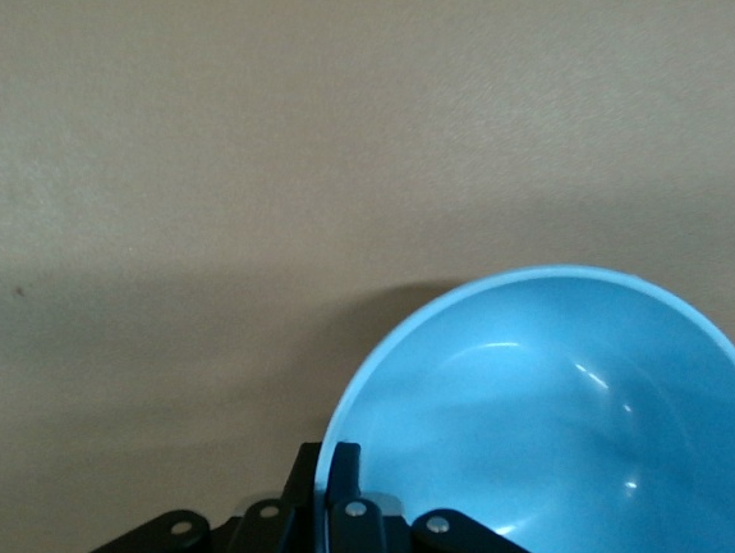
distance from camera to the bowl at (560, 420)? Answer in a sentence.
The image puts the bowl at (560, 420) at a depth of 18.2cm.

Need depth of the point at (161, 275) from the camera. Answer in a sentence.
The point at (161, 275) has a depth from the camera of 17.2cm.

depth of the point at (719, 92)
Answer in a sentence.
From the lens, the point at (719, 92) is about 17.7cm away.

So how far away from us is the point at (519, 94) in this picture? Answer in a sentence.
Relative to the camera, the point at (519, 94) sits at a depth of 17.2cm.

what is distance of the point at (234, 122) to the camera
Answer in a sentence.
The estimated depth of the point at (234, 122) from the camera is 16.7cm.

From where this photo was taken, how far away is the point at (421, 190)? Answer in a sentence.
In camera coordinates, the point at (421, 190) has a depth of 17.4cm.

